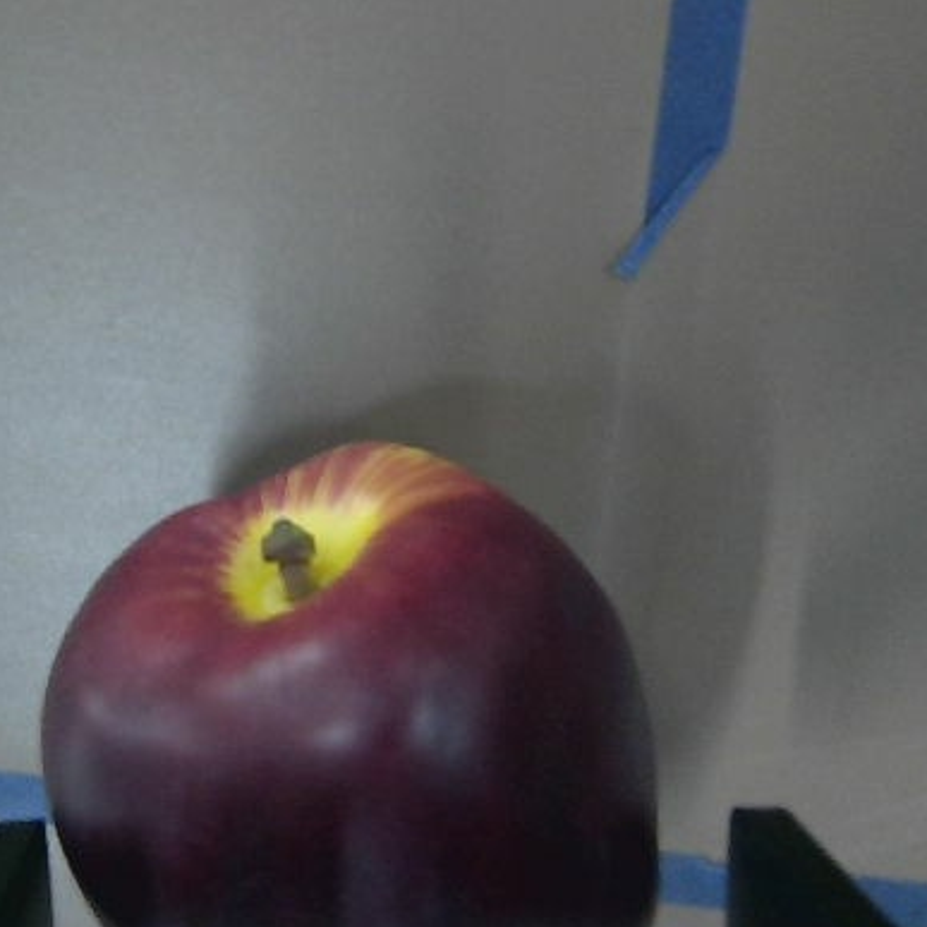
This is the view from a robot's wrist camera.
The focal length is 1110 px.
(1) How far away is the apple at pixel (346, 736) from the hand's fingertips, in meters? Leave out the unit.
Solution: 0.051
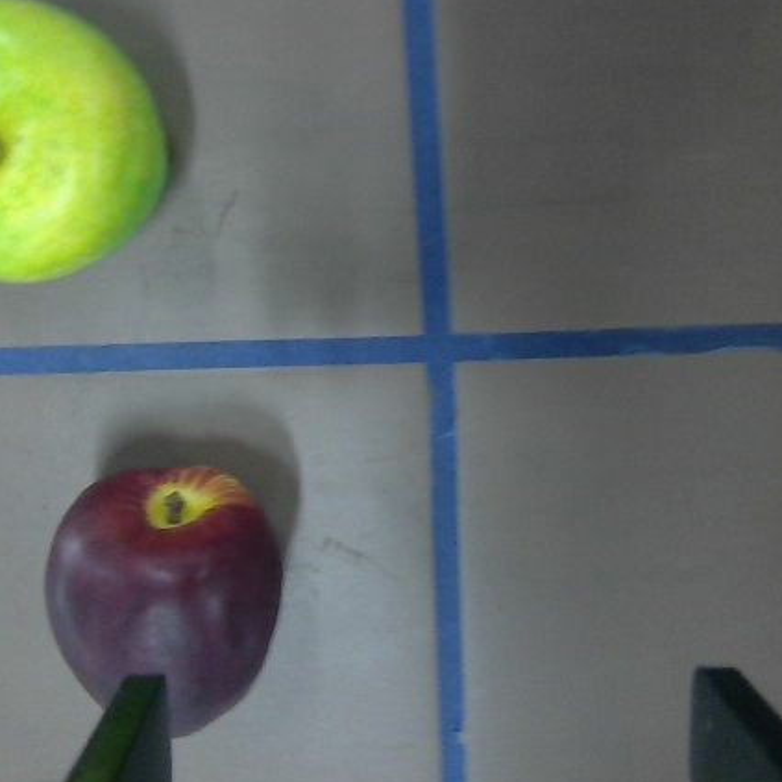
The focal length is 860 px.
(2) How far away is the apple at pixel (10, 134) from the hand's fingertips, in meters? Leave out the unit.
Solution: 0.166
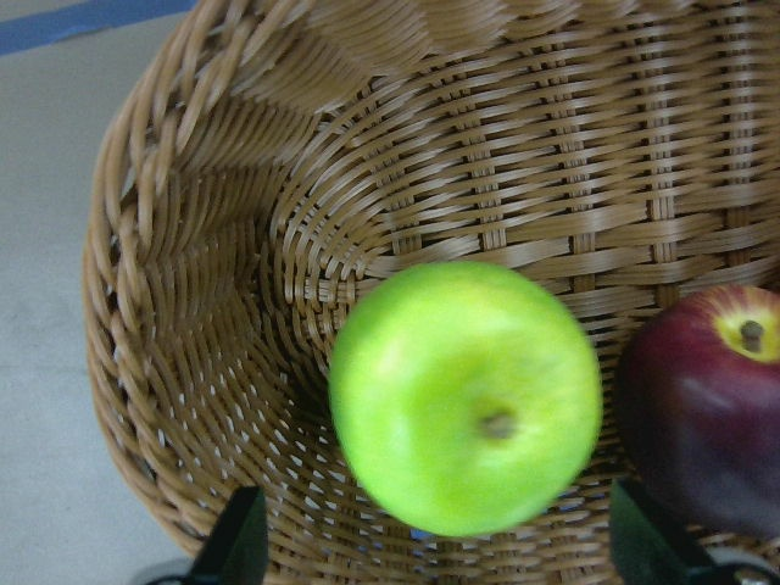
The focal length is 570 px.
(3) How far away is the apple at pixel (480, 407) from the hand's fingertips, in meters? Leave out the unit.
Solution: 0.028
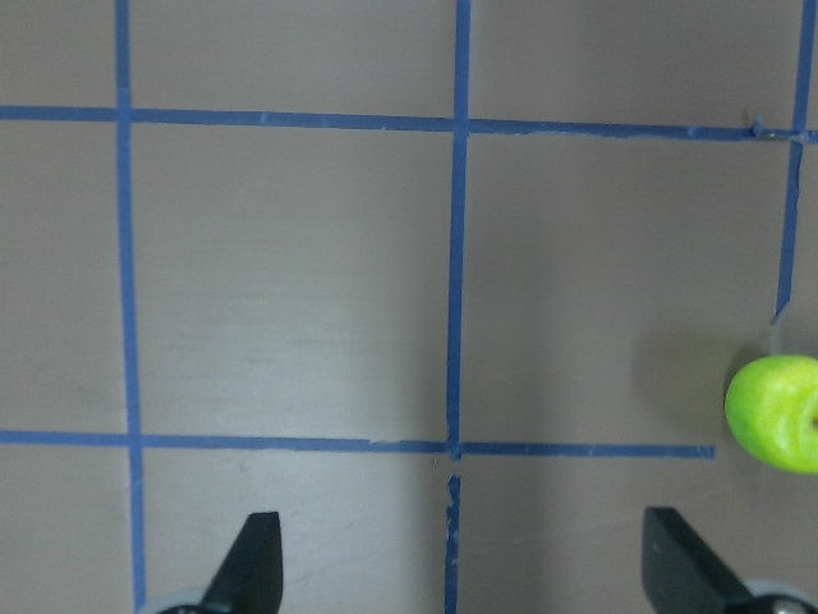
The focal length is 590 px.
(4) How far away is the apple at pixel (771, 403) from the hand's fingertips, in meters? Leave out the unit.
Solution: 0.322
